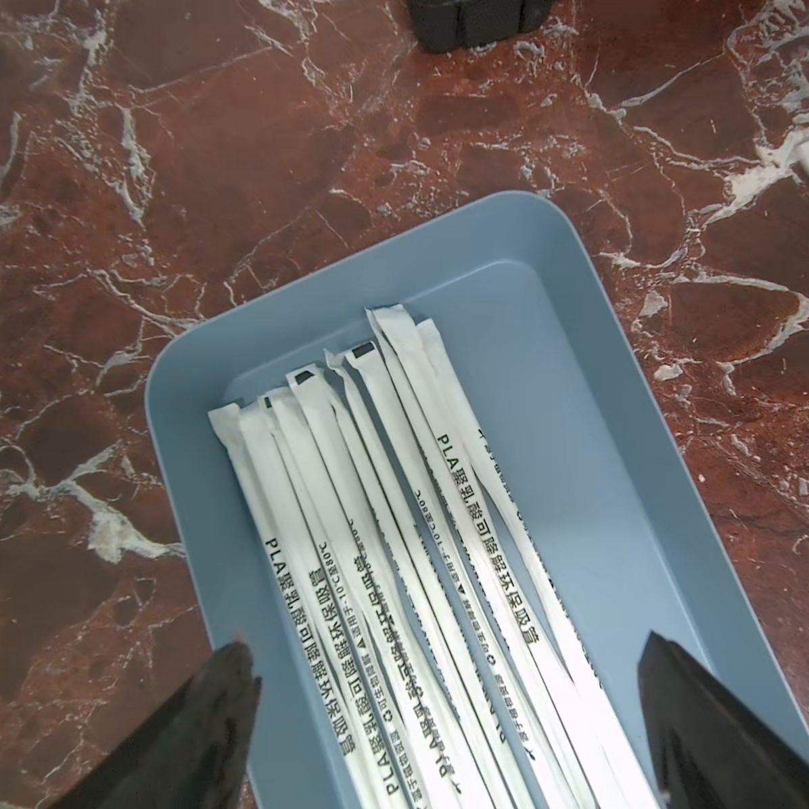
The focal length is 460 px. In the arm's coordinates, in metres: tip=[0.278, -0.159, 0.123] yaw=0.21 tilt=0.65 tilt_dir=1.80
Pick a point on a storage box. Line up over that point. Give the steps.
Storage box: at (608, 435)
Spot straight below the gripper: (451, 573)
Gap right in the picture ≈ 0.072 m
Gap up in the picture ≈ 0.055 m
Picture right, in the arm's axes = (cos(yaw), sin(yaw)) = (cos(0.21), sin(0.21)) = (0.978, 0.208)
Picture up, in the arm's axes = (-sin(yaw), cos(yaw)) = (-0.208, 0.978)
Move = gap right · picture right + gap up · picture up = 0.072 · (0.978, 0.208) + 0.055 · (-0.208, 0.978) = (0.059, 0.069) m
Goal = tip + move = (0.278, -0.159) + (0.059, 0.069) = (0.337, -0.090) m
Distance to move = √(0.059² + 0.069²) = 0.091 m
Already lined up (within 0.02 m)? 0.091 ≥ 0.02, so no
